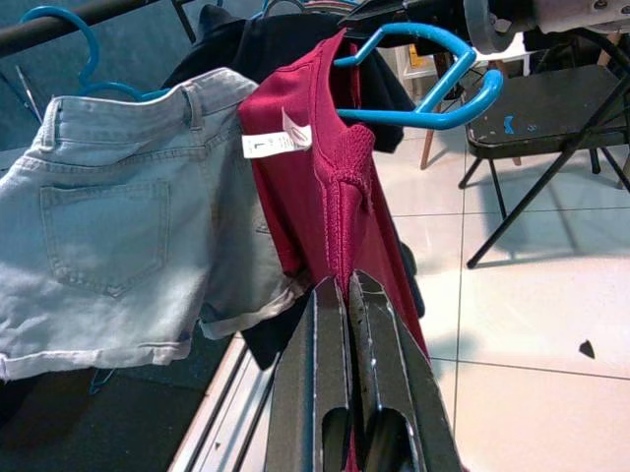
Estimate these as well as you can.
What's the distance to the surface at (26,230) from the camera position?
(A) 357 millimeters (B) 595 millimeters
A
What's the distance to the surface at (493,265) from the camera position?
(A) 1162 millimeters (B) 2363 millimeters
A
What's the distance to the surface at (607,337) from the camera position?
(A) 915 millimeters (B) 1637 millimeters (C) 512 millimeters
A
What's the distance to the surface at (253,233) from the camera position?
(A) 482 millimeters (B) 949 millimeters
A
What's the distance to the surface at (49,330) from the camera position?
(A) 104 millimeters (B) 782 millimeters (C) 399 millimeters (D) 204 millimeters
C
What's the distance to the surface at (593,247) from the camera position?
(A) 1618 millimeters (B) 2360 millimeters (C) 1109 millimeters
C
